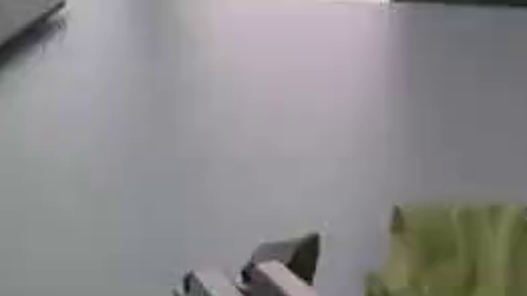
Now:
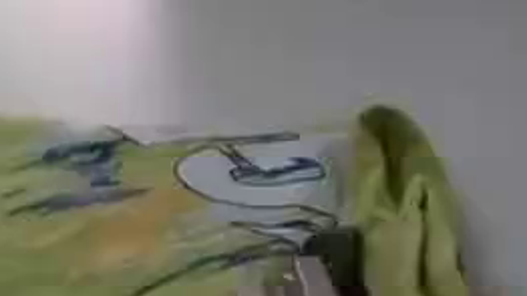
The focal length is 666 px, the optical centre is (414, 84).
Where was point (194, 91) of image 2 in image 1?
out of view
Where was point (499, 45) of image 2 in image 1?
out of view
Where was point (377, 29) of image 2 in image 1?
out of view
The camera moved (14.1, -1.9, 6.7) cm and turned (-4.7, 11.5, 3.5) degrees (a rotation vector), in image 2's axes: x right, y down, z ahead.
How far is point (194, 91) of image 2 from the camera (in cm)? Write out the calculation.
In image 1: out of view, so can't triangulate
Depth ≈ 36.5 cm
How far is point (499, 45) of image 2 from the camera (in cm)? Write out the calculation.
In image 1: out of view, so can't triangulate
Depth ≈ 47.5 cm
